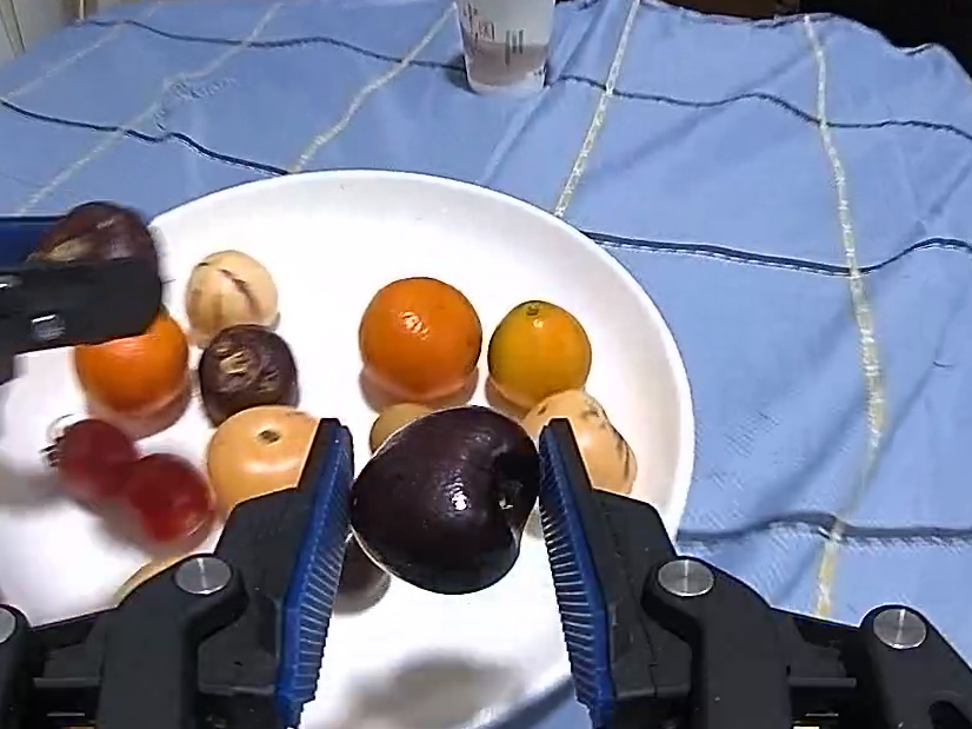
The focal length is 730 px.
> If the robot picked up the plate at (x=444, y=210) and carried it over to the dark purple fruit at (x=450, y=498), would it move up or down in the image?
down
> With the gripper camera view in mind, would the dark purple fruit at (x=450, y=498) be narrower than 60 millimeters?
yes
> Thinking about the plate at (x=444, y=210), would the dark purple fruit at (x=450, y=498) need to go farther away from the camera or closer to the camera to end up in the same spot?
farther
